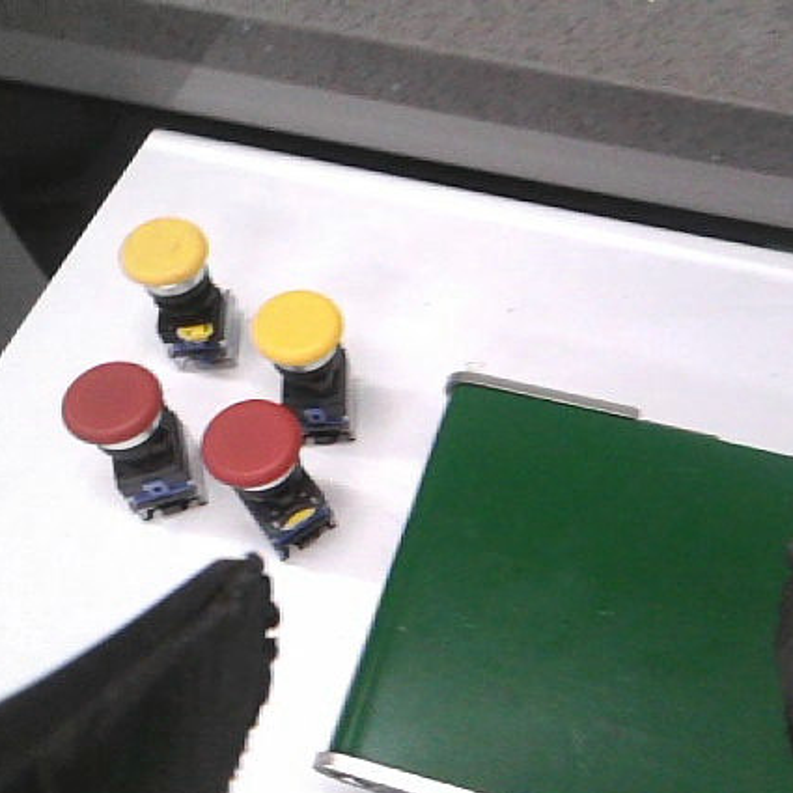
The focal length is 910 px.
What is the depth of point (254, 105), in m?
0.524
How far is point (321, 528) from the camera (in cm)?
40.8
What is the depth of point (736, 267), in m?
0.494
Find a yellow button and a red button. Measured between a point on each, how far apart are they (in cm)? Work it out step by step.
Yellow button: at (297, 325), depth ~ 38.2 cm
Red button: at (114, 400), depth ~ 36.1 cm
Offset across the image ~ 7.3 cm
Depth offset = 38.2 - 36.1 = 2.1 cm
Distance = sqrt(offset across the image**2 + depth offset**2) = sqrt(7.3**2 + 2.1**2) = 7.6 cm
